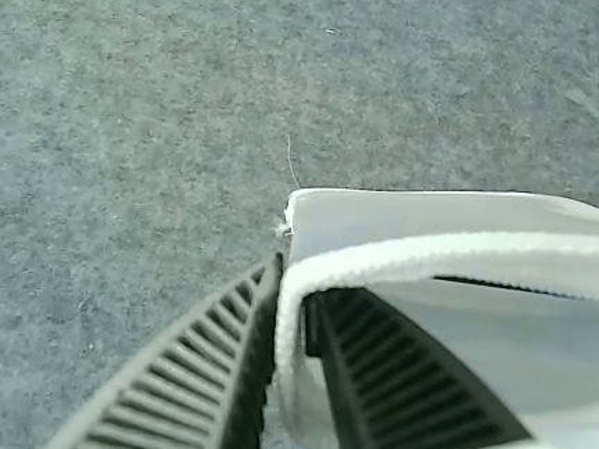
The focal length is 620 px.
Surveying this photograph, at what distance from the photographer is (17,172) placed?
0.328m

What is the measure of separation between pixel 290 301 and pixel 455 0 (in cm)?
32.9

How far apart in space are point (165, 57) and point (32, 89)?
0.071m

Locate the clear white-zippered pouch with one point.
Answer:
(537, 336)

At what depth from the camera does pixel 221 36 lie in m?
0.370

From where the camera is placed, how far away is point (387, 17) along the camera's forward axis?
38.4 cm

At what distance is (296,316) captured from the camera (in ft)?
0.412

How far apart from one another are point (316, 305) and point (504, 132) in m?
0.277

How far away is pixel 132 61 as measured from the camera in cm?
35.5

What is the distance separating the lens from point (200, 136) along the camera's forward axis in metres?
0.345

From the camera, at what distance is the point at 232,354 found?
0.108m

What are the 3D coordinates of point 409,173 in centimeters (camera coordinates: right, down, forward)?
(6.3, -2.9, 35.2)

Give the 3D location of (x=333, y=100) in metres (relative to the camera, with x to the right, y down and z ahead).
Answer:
(0.020, -0.072, 0.362)

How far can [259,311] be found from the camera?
0.399ft

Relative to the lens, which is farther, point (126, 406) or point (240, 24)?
point (240, 24)

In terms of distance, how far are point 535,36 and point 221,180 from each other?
8.75 inches

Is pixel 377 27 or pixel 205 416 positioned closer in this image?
pixel 205 416
